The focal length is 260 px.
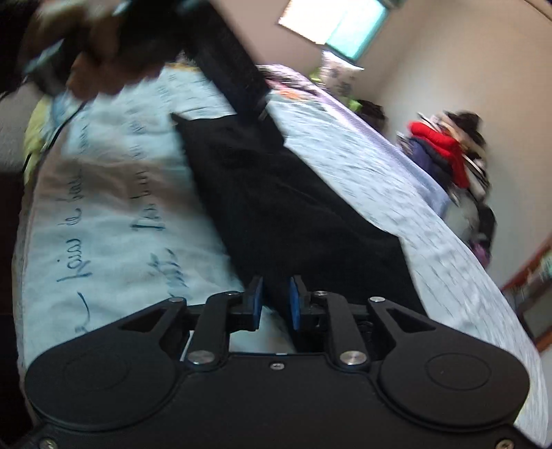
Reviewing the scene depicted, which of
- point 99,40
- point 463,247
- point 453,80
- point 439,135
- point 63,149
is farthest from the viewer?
point 453,80

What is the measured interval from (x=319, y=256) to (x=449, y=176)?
6.637 ft

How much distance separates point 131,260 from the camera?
155 mm

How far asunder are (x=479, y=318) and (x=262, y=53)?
7.888 ft

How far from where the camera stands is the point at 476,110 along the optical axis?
187.5 cm

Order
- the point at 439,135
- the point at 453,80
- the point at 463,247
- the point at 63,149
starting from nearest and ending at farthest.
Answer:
the point at 63,149 < the point at 463,247 < the point at 439,135 < the point at 453,80

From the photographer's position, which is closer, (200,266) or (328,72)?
(200,266)

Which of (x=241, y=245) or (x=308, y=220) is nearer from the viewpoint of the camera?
(x=241, y=245)

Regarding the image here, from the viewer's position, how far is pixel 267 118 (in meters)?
0.17

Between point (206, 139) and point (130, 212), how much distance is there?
0.17m

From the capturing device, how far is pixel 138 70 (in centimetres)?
14.0

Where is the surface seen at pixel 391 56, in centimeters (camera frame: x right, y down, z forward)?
(141.2, -208.9, 249.2)

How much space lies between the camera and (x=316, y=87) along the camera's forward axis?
1.46 metres

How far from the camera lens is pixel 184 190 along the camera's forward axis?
0.784 feet

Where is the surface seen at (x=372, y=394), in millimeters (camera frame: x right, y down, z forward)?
(20, 36, 43)

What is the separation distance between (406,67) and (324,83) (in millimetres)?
1291

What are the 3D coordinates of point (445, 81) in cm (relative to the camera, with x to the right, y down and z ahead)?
(187.0, -159.3, 210.0)

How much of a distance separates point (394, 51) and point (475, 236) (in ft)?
7.77

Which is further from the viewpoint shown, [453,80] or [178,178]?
[453,80]

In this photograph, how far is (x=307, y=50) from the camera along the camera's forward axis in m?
2.08

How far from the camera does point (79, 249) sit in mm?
138

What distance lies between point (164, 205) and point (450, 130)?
2.43 metres

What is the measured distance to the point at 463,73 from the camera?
1.90m
